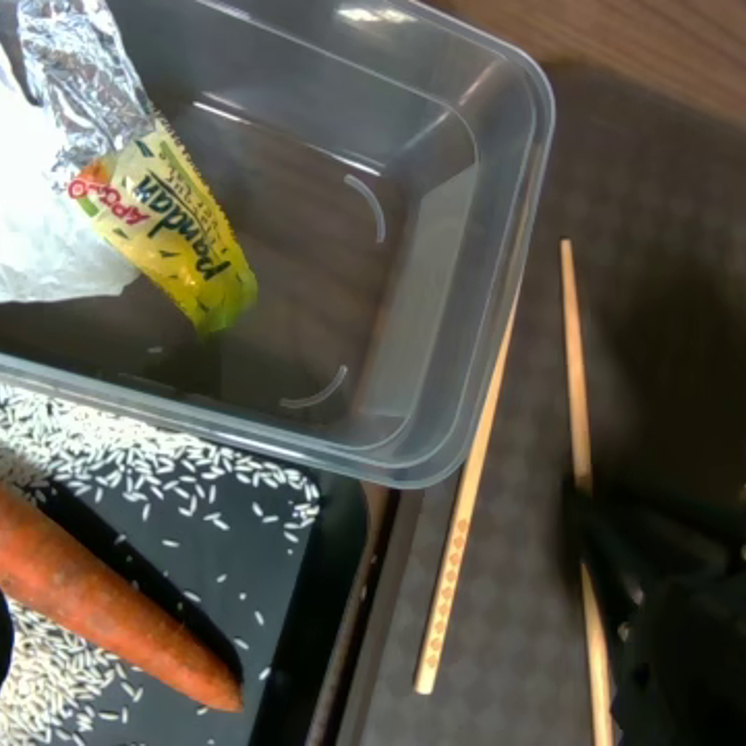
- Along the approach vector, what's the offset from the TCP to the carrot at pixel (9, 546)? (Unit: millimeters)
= 103
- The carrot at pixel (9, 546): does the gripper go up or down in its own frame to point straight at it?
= down
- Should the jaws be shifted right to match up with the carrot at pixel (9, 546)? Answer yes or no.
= no
